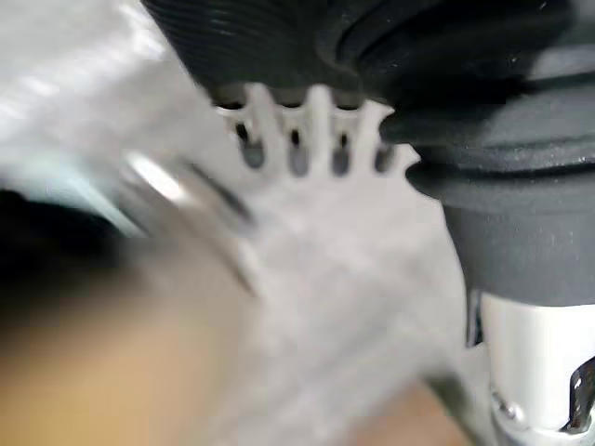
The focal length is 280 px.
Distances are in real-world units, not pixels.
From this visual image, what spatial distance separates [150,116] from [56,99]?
154 mm

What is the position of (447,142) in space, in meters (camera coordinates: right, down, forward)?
(0.031, -0.019, 0.061)

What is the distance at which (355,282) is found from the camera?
25.85 inches

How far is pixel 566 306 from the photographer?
78mm

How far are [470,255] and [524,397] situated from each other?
76 mm

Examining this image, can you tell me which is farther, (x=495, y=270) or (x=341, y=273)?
(x=341, y=273)

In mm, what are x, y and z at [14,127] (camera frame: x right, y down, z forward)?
(-504, -182, 484)

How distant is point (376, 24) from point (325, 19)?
15mm

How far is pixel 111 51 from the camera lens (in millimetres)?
487

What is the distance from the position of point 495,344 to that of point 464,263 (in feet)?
0.132

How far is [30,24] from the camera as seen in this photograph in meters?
0.456

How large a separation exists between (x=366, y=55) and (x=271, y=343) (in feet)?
2.166

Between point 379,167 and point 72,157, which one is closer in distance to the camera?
point 379,167

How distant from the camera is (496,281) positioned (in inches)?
3.05

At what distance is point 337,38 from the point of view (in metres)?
0.067

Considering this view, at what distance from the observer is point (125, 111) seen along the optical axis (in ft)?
1.658

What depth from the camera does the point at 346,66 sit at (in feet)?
0.237

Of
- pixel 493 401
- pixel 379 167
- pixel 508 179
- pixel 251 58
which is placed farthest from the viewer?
pixel 379 167

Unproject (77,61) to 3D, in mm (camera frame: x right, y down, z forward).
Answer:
(-390, -293, 482)

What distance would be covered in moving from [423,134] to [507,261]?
0.039 m

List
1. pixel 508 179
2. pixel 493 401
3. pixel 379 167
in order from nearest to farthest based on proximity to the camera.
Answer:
1. pixel 508 179
2. pixel 493 401
3. pixel 379 167

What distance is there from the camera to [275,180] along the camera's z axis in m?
0.577

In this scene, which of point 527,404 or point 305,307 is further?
point 305,307
